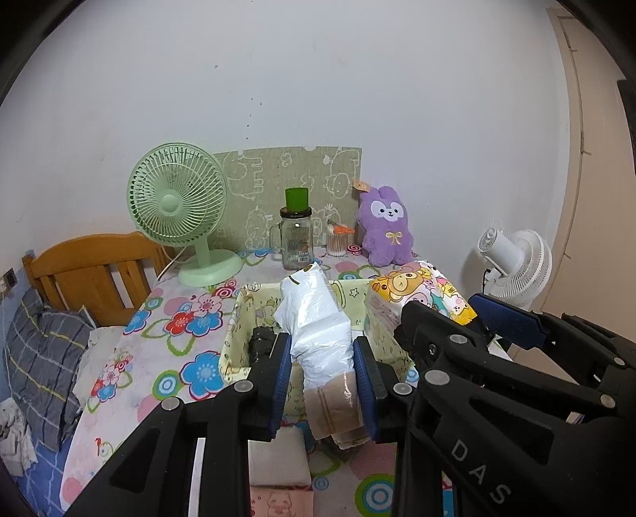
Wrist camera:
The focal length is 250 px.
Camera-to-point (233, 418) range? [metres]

0.060

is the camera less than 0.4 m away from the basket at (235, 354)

yes

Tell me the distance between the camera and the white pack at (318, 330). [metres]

0.114

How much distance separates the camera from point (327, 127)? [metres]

0.549

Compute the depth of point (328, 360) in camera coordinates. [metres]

0.108

